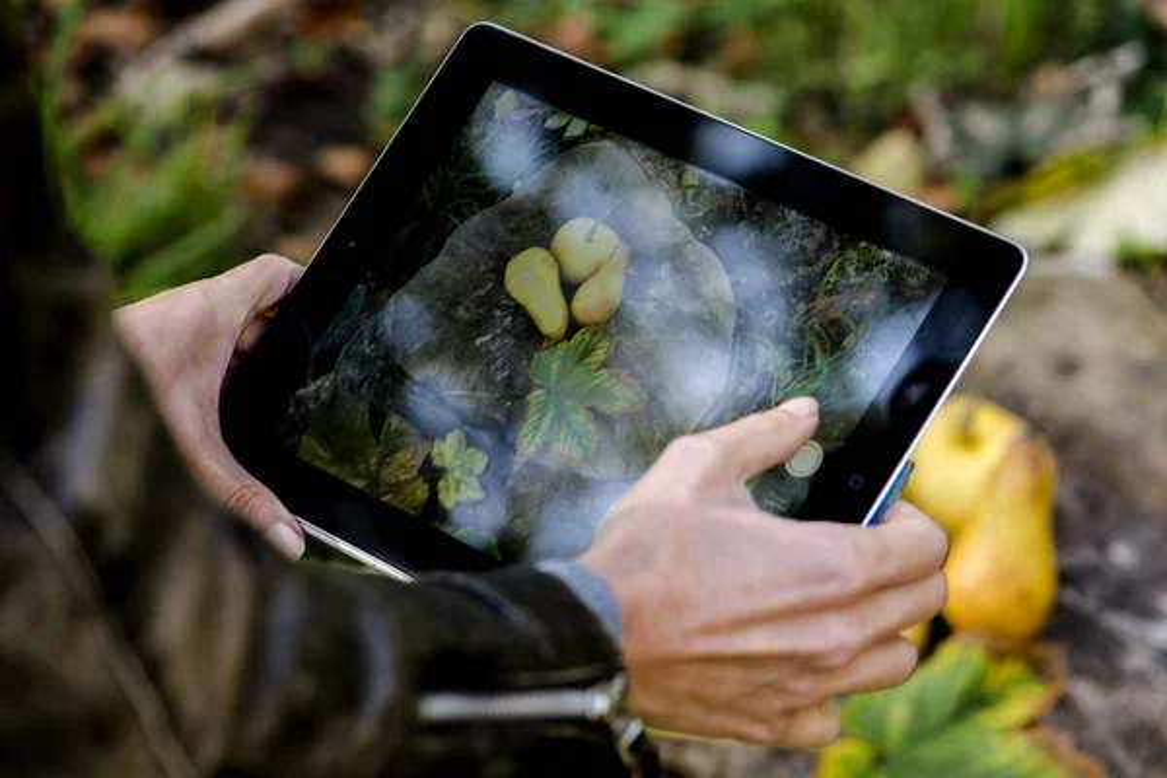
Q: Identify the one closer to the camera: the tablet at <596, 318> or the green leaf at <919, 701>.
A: the tablet
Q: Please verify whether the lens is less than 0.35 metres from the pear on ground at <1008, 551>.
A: no
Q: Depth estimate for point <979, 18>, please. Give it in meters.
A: around 1.115 metres
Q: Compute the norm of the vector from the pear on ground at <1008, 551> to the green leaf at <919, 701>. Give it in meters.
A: around 0.081 metres
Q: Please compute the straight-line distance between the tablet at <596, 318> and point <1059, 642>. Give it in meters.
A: around 0.348 metres
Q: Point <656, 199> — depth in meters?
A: around 0.609 metres
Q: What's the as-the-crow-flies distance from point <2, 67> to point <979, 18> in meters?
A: around 0.818 metres
